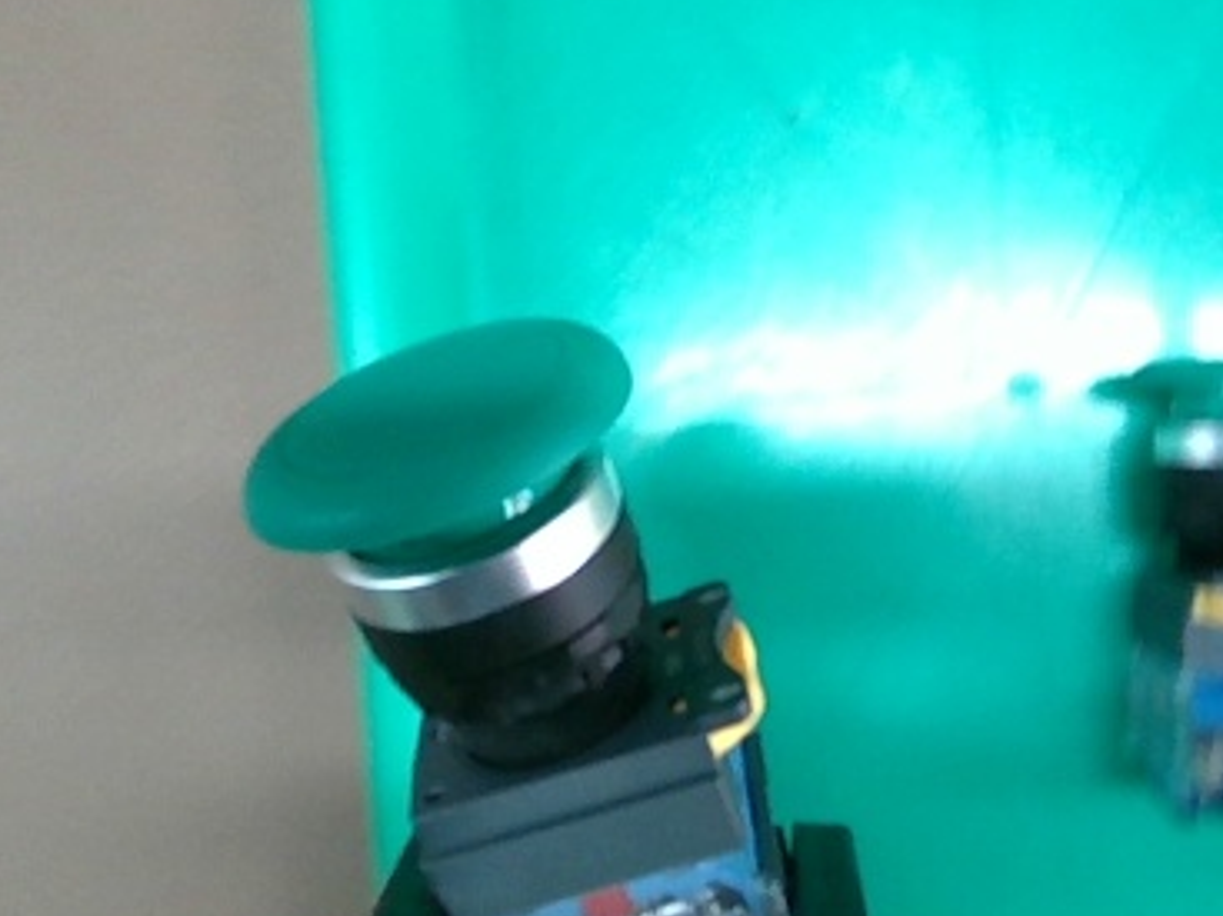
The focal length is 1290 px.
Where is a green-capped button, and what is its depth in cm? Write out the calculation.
Pixel: (434, 444)
Edges: (253, 525), (625, 360)
Size in the image = √((625 - 253)² + (525 - 360)²) = 407 px
Real size ≈ 3.9 cm
Distance = focal length × real size / size in the image = 1290 × 3.9 / 407 = 12.4 cm
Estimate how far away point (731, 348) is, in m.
0.25
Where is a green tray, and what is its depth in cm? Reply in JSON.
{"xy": [924, 28], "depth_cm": 25.1}
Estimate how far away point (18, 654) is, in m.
0.26
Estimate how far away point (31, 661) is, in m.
0.26
